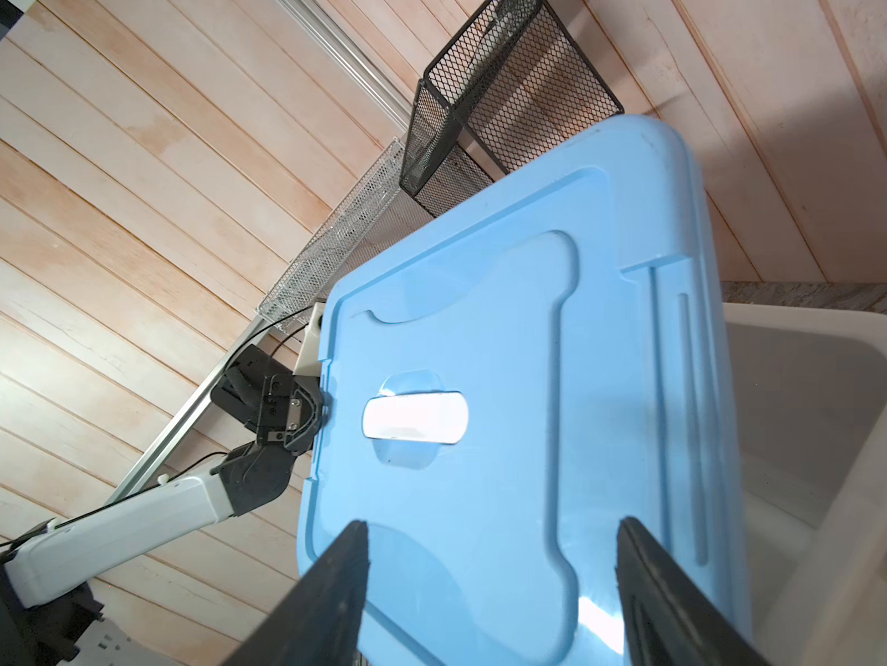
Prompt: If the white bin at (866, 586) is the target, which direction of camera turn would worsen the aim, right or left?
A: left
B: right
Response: A

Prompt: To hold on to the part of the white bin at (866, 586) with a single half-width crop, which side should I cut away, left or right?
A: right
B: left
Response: B

